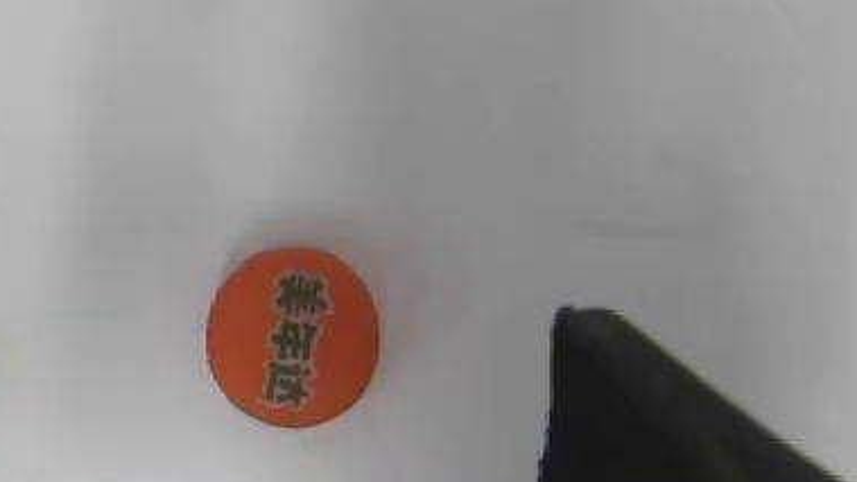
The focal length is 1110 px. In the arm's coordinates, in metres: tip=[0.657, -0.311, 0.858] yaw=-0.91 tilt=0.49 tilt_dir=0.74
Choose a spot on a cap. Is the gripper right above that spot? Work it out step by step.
Cap: pixel (297, 333)
Spot straight below the gripper: (264, 360)
Error right in the image ≈ 0.006 m
Error up in the image ≈ 0.004 m
Image right, in the arm's axes = (cos(yaw), sin(yaw)) = (cos(-0.91), sin(-0.91)) = (0.614, -0.790)
Image up, in the arm's axes = (-sin(yaw), cos(yaw)) = (0.790, 0.614)
Move = error right × image right + error up × image up = 0.006 × (0.614, -0.790) + 0.004 × (0.790, 0.614) = (0.007, -0.002) m
Target = tip + move = (0.657, -0.311) + (0.007, -0.002) = (0.664, -0.313) m
Distance to move = √(0.007² + (-0.002)²) = 0.007 m
Lined up (within 0.02 m)? 0.007 < 0.02, so yes
